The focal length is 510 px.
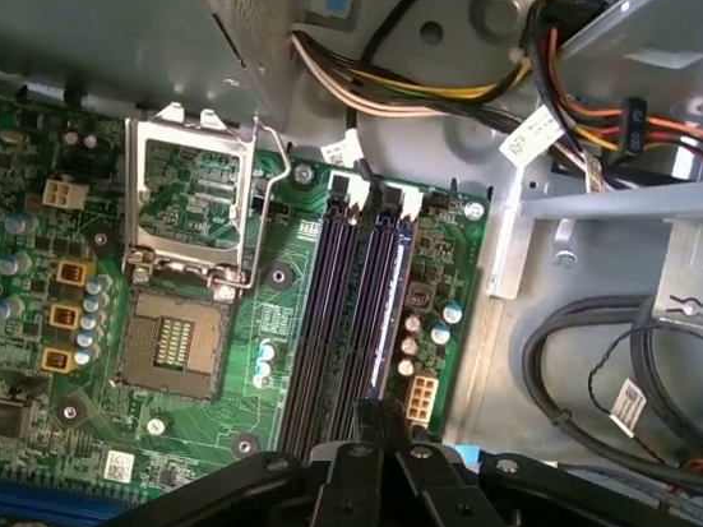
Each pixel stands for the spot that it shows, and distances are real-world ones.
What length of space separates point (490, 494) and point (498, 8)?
0.195 metres

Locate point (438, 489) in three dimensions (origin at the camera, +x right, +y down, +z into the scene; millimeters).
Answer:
(17, 44, 99)

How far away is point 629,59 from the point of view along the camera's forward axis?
6.21 inches

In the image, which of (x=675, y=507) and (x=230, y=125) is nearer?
(x=230, y=125)

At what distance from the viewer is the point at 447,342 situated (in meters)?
0.215

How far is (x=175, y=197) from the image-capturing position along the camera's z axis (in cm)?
20.6

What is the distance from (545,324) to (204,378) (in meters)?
0.149

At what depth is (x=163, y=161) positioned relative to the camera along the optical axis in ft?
0.669

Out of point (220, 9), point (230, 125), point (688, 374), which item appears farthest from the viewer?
point (688, 374)

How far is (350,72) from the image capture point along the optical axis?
19.6 cm

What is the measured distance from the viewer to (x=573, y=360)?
23.4 cm

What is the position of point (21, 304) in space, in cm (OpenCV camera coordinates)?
(-13.7, 1.7, 20.5)

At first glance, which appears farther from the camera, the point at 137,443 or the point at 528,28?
the point at 137,443

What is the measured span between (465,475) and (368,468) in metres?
0.022

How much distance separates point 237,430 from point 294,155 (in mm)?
120

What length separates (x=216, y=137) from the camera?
0.588ft

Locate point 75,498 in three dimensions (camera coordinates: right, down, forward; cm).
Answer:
(-11.7, 9.9, 21.0)

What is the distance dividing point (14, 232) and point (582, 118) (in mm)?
224

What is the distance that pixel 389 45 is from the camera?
0.213 metres

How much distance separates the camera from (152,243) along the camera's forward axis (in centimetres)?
20.0

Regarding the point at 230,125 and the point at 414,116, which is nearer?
the point at 230,125

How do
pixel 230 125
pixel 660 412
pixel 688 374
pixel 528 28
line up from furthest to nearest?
pixel 688 374 → pixel 660 412 → pixel 230 125 → pixel 528 28

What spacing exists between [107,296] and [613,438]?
23.3cm
